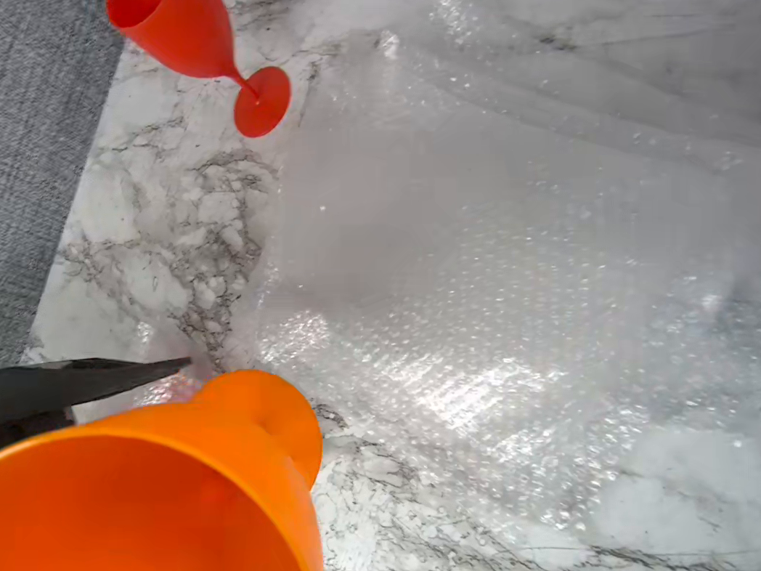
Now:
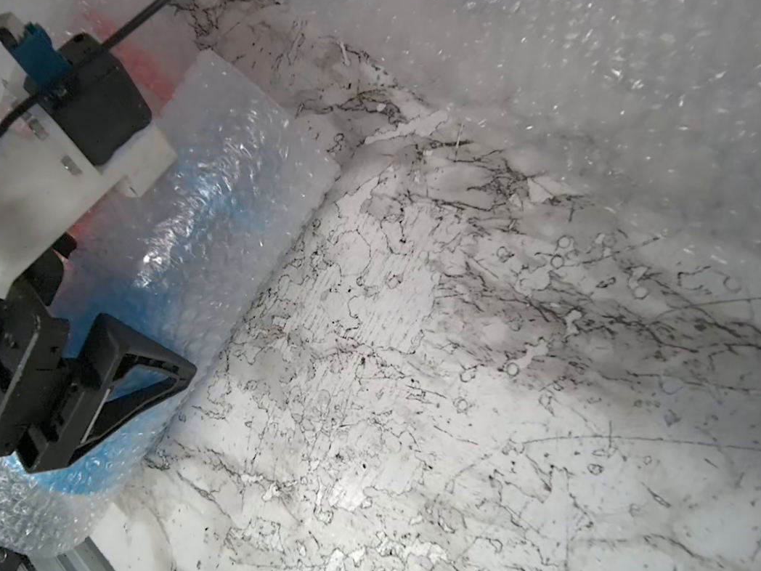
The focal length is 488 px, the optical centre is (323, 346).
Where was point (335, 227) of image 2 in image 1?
[312, 492]
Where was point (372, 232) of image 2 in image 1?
[334, 496]
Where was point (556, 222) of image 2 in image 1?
[435, 499]
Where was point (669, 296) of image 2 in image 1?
[496, 547]
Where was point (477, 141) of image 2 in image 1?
[388, 445]
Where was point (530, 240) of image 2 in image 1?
[423, 509]
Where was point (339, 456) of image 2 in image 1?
out of view
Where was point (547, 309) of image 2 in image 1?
[437, 552]
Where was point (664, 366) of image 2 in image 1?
out of view
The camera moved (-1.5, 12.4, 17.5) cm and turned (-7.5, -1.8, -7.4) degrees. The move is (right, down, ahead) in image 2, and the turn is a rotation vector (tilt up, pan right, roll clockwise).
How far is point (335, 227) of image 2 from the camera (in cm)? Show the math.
Same point in image 1: (312, 492)
Lens distortion: small, but non-square pixels can throw off triangulation
Depth ≈ 27.1 cm
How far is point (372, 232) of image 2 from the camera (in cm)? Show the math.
Same point in image 1: (334, 496)
Lens distortion: small, but non-square pixels can throw off triangulation
Depth ≈ 26.0 cm
